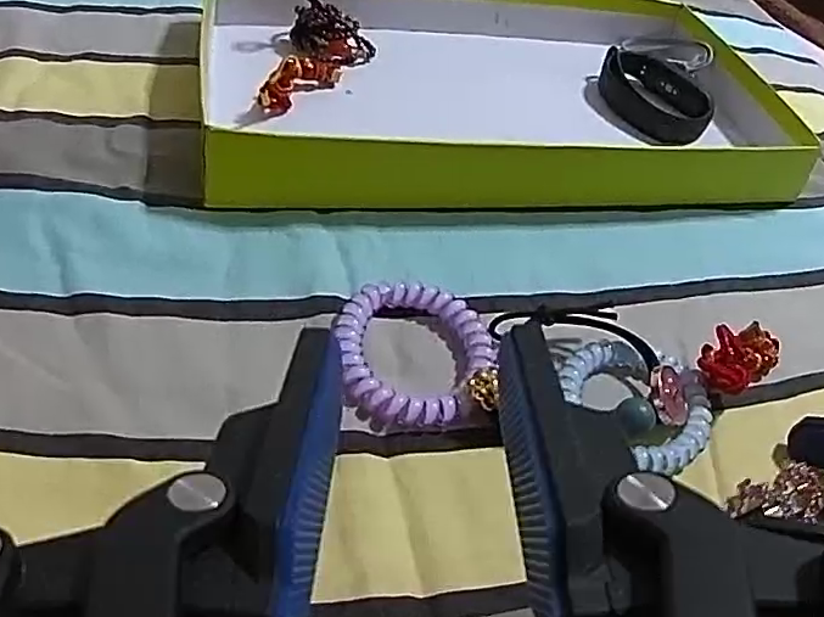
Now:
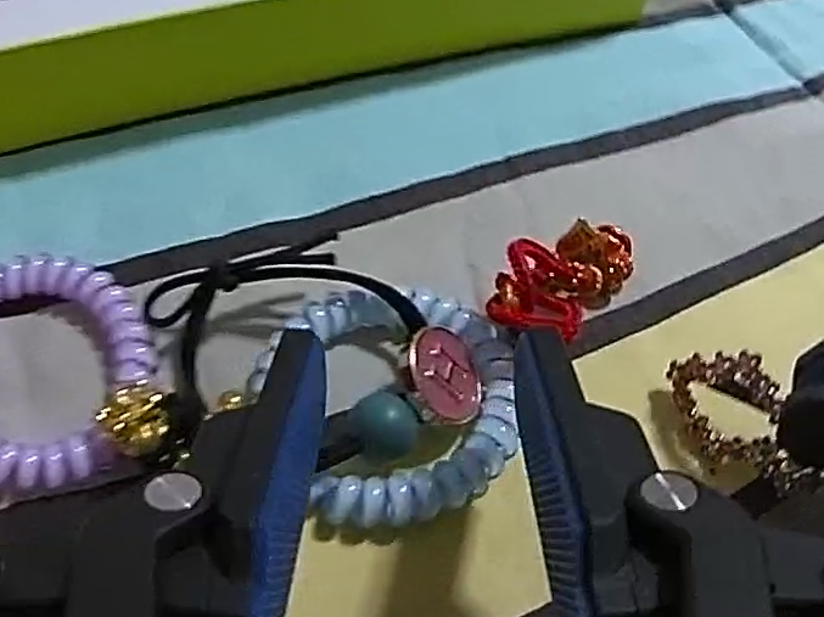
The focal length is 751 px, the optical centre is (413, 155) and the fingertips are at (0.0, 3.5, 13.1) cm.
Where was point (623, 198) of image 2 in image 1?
[775, 319]
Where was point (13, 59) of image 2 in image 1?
[380, 146]
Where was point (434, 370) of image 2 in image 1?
[666, 392]
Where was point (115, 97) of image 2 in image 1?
[445, 190]
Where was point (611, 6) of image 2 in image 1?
[779, 189]
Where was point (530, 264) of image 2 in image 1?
[725, 342]
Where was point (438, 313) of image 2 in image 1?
[667, 362]
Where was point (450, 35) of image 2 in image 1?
[671, 192]
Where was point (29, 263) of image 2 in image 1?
[409, 286]
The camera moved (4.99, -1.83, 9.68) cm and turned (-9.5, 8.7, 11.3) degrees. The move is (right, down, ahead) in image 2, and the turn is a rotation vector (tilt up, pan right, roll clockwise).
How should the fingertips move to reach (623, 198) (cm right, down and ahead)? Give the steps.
Same point in image 1: (775, 319)
Lens distortion: too large to triangulate
Estimated depth: about 19.5 cm
Right of the camera: about 5.6 cm
Down from the camera: about 1.2 cm
From the fingertips = (right, down, depth) - fingertips = (5.6, 1.2, 19.5) - (0.0, 3.5, 13.1) = (5.6, -2.3, 6.4) cm
Would the fingertips close on that exact spot? no
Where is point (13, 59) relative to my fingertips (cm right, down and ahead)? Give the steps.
Same point in image 1: (380, 146)
Lens distortion: too large to triangulate
Estimated depth: about 16.0 cm
Right of the camera: about -9.5 cm
Down from the camera: about -2.3 cm
From the fingertips = (right, down, depth) - fingertips = (-9.5, -2.3, 16.0) - (0.0, 3.5, 13.1) = (-9.5, -5.8, 2.9) cm
Would the fingertips close on that exact spot? no
